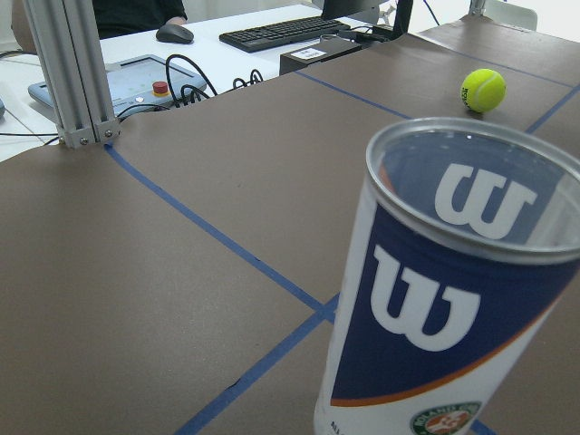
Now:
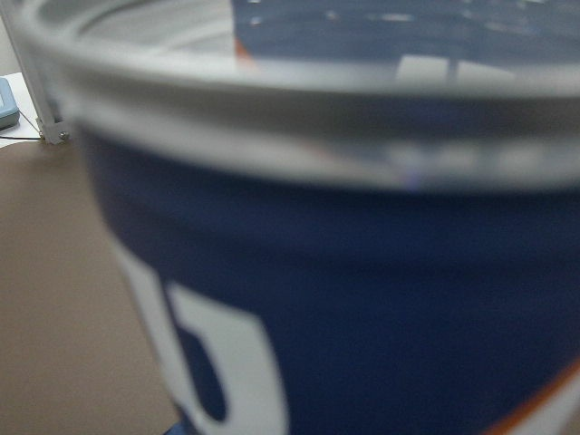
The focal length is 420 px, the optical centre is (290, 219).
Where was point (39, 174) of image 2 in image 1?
[68, 177]
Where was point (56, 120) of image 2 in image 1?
[77, 127]
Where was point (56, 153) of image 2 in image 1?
[78, 157]
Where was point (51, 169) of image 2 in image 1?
[77, 172]
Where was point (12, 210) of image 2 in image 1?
[54, 211]
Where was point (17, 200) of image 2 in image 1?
[56, 202]
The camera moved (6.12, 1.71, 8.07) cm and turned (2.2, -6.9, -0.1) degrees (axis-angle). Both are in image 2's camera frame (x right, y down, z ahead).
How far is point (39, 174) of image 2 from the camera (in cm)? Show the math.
In image 1: (68, 177)
Lens distortion: small
Corrected for the turn = (68, 177) rotated by (-2.2, 6.9, 0.1) degrees = (130, 195)
Parallax in x = 130 - 39 = 91 px
Pixels from centre = 130 - 290 = -160 px
Depth = (focal length * move right - pixels from centre * move ahead) / parallax = (420 * 6.12 - (-160) * 8.07) / 91 = (2570.4 - (-1291.2)) / 91 = 3861.6 / 91 = 42.4 cm
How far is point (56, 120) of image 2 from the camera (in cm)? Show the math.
In image 1: (77, 127)
Lens distortion: small
Corrected for the turn = (77, 127) rotated by (-2.2, 6.9, 0.1) degrees = (139, 148)
Parallax in x = 139 - 56 = 83 px
Pixels from centre = 139 - 290 = -151 px
Depth = (focal length * move right - pixels from centre * move ahead) / parallax = (420 * 6.12 - (-151) * 8.07) / 83 = (2570.4 - (-1218.57)) / 83 = 3788.97 / 83 = 45.7 cm
